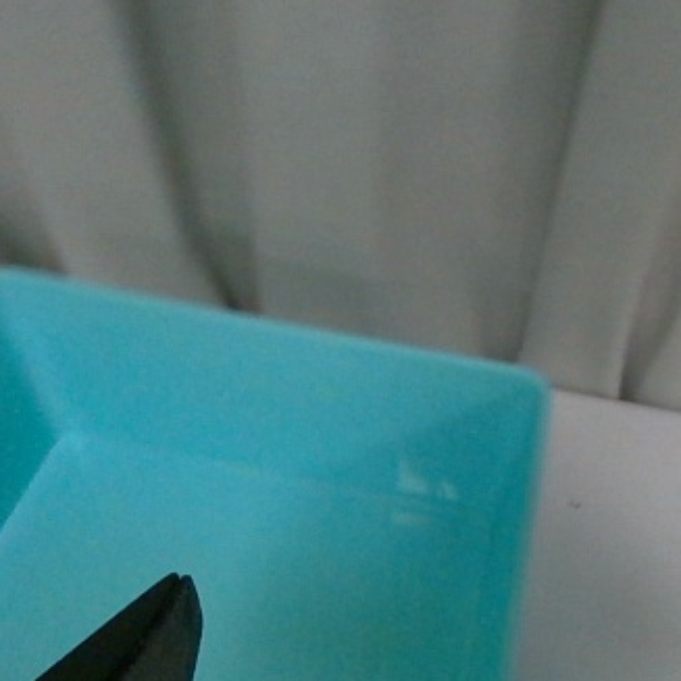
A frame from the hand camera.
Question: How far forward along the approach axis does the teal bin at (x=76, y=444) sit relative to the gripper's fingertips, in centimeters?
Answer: 26.6 centimetres

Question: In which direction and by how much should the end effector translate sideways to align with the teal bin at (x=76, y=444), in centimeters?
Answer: Left: 19.1 centimetres

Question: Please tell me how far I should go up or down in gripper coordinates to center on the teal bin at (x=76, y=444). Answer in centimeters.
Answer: Down: 15.1 centimetres

